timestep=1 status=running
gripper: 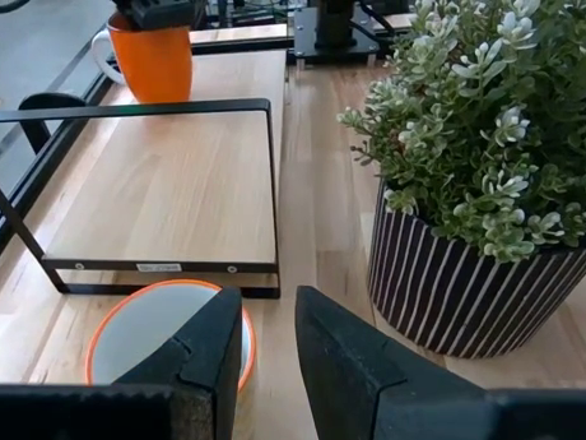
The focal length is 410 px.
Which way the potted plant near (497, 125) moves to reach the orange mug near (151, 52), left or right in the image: left.
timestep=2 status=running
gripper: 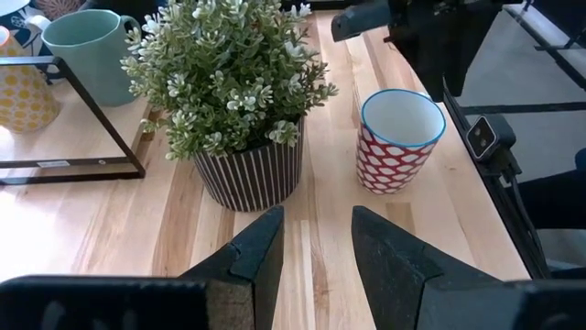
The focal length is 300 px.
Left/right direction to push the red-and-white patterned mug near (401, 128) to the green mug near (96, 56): left.
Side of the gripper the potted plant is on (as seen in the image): left
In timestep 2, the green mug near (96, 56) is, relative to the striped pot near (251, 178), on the left.
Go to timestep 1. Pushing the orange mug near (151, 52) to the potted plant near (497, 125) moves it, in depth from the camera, closer
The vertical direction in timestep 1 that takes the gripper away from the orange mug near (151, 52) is down.
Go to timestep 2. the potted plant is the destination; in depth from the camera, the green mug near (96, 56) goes closer
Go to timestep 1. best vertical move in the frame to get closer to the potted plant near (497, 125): up
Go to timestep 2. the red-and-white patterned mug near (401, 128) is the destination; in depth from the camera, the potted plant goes farther
